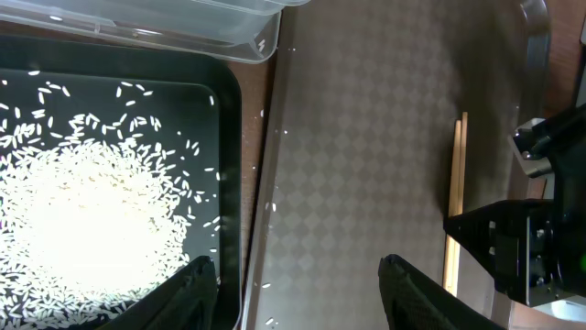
Report the point-to-point distance between the spot at (533, 158) and the spot at (38, 167). (in cm) Roughly is fine.
34 centimetres.
Given 9.1 centimetres, is the spot at (222, 307) nearer the camera than that? Return a boolean.
False
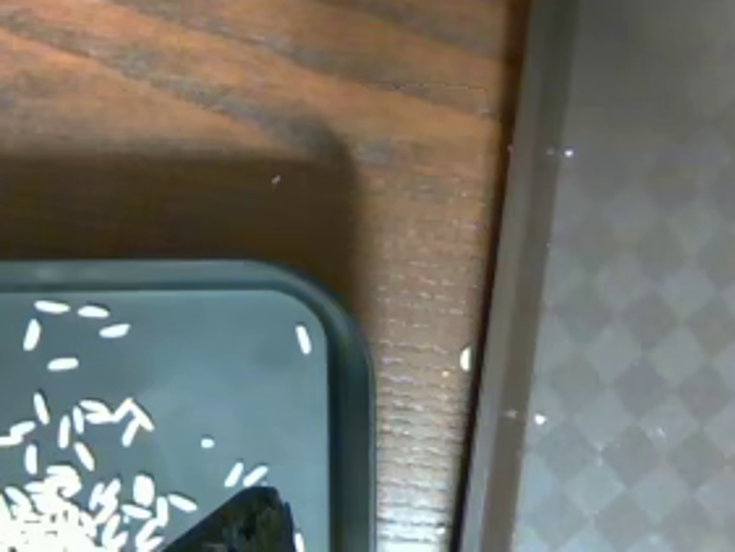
Report the point-to-point distance between the spot at (440, 351) and the spot at (338, 108). (in cm) Roughly is fine.
6 centimetres.
Given 47 centimetres, is the spot at (699, 438) nearer the camera than that? Return a boolean.
True
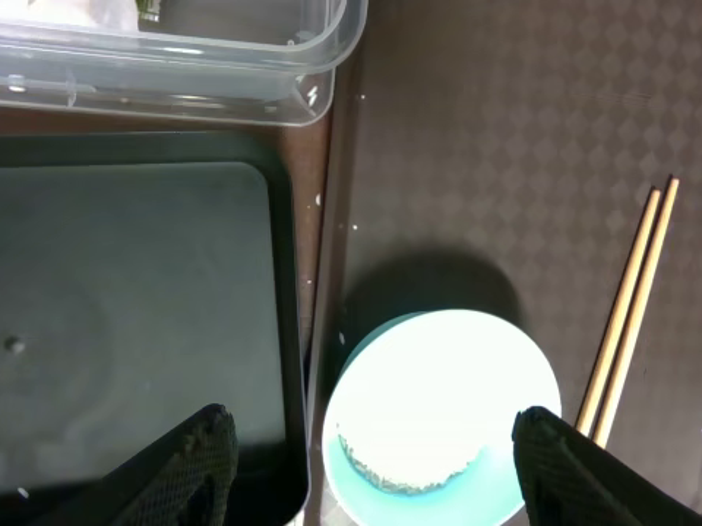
Report the point-to-point distance between the spot at (666, 234) and the spot at (190, 139). (in cm) Roughly is fine.
28 centimetres.
Given 50 centimetres, is the spot at (436, 306) nearer the camera than that? Return a boolean.
True
